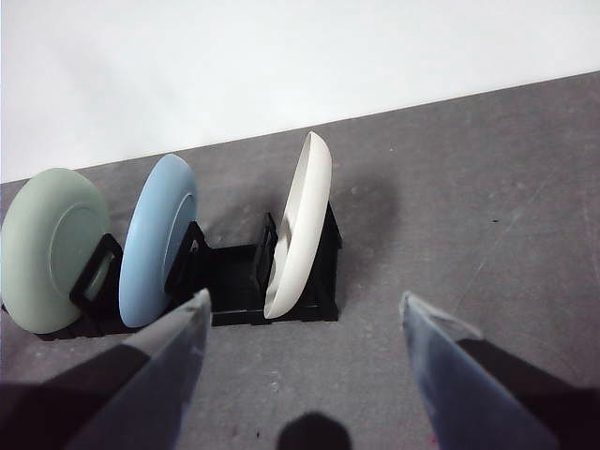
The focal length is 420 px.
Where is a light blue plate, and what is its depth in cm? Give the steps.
Pixel: (165, 208)
Edges: (129, 325), (182, 160)
Span in pixels = sqrt((182 - 129)^2 + (325 - 160)^2) = 173 px
True span ≈ 18.2 cm
Distance = focal length * true span / span in pixels = 420 * 18.2 / 173 = 44.2 cm
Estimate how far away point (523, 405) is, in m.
0.07
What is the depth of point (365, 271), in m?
0.50
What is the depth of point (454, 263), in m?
0.47
